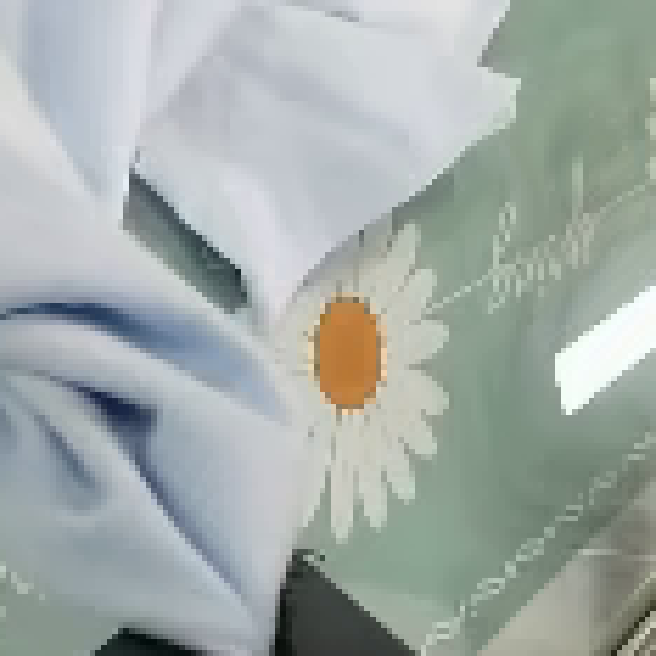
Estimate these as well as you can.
The point at (266, 243) has a depth from the camera of 40.9 centimetres.
The camera's distance to the point at (367, 193) comes out to 44.1 centimetres.
Taking the point at (255, 58) as the reference, the point at (440, 58) is farther away by 6.4 centimetres.
As for the point at (546, 647) and the point at (456, 148), the farther away is the point at (546, 647).
Seen from the camera, the point at (490, 613) lies at a depth of 51.5 centimetres.
